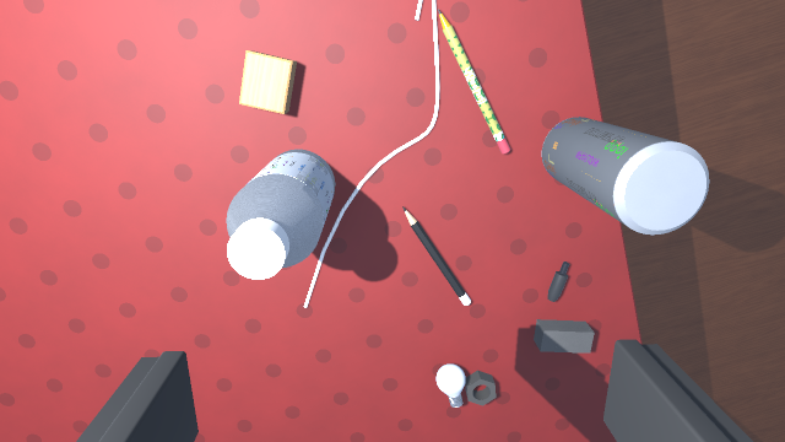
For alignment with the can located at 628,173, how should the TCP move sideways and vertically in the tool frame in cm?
13.0 cm right, then 1.7 cm up.
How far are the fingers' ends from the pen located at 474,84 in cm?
29.4 cm.
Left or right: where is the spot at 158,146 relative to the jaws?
Left.
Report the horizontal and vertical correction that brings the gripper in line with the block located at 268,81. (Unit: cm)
8.2 cm left, then 6.1 cm up.
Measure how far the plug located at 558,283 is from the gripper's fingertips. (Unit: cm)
33.1 cm.
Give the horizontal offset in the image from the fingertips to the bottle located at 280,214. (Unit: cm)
5.9 cm left.
